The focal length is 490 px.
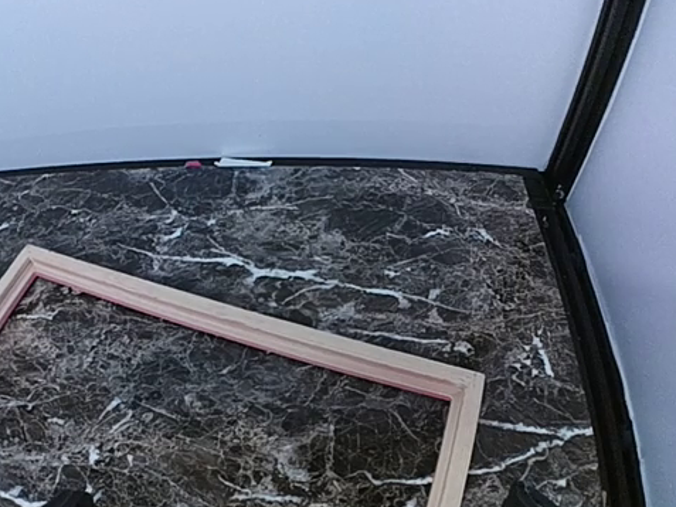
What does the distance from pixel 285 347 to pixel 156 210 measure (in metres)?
0.212

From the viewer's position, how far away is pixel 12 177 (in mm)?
509

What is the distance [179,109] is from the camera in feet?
1.608

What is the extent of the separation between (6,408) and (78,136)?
32.6 centimetres

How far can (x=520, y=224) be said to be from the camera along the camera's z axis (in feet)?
1.554

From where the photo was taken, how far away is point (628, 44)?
0.397 m

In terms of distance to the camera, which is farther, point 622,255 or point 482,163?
point 482,163

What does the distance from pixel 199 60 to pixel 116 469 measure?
38.2cm

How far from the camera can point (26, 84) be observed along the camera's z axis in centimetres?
44.4

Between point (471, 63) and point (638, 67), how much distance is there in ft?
0.565

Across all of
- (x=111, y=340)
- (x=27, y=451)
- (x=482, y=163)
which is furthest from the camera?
(x=482, y=163)

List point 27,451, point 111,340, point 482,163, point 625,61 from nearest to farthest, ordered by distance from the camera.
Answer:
point 27,451
point 111,340
point 625,61
point 482,163

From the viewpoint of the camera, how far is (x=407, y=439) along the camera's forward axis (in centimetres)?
33.3

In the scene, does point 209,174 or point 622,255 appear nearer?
point 622,255

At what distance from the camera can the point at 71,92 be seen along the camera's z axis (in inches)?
18.16

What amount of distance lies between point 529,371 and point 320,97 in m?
0.332

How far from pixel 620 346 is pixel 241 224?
394 mm

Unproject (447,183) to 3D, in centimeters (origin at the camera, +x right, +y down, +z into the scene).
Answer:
(11.7, -7.5, 50.8)

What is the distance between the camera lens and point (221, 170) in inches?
20.09

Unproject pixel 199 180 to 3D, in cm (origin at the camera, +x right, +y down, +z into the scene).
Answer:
(-14.7, -7.9, 50.0)

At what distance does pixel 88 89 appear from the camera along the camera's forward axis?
460 mm

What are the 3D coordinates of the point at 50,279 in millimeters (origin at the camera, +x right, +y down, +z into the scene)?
(-274, 23, 407)

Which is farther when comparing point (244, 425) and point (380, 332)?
point (380, 332)
